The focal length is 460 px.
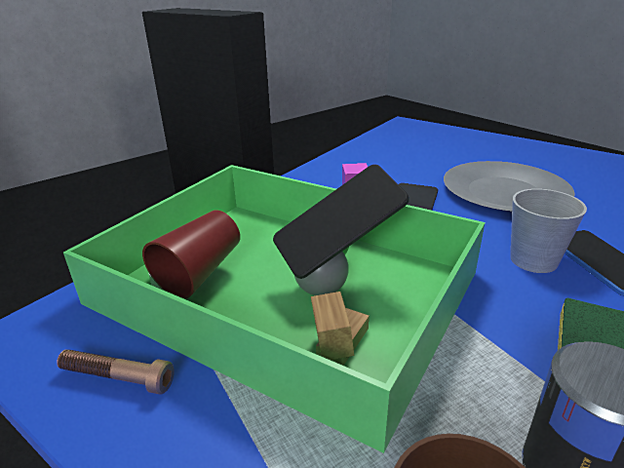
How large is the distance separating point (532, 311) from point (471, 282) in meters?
0.08

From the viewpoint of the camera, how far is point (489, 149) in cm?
100.2

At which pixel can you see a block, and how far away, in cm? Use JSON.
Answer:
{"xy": [332, 326], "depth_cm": 43.6}

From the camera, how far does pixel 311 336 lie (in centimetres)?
50.6

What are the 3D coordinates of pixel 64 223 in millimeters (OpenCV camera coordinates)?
(-1354, -56, 2545)

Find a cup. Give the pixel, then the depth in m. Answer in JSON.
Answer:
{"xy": [193, 251], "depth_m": 0.522}

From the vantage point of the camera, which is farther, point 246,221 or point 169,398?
point 246,221

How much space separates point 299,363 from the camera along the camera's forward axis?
0.39m

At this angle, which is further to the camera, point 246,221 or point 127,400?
point 246,221

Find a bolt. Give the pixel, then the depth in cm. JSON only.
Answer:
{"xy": [120, 370], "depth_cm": 44.5}

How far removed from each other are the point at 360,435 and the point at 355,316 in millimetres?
138

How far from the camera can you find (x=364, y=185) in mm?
547

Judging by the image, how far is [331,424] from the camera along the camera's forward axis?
40.8 cm

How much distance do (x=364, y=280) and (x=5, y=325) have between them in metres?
0.43

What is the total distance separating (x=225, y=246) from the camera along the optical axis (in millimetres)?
565

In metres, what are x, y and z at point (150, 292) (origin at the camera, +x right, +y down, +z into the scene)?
(-0.163, 0.059, 0.469)

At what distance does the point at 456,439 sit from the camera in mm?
297

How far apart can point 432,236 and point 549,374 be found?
0.980 feet

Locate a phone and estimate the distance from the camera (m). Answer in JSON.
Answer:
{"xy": [339, 220], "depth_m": 0.534}

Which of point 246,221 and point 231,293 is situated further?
point 246,221

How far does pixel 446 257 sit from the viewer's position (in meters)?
0.61
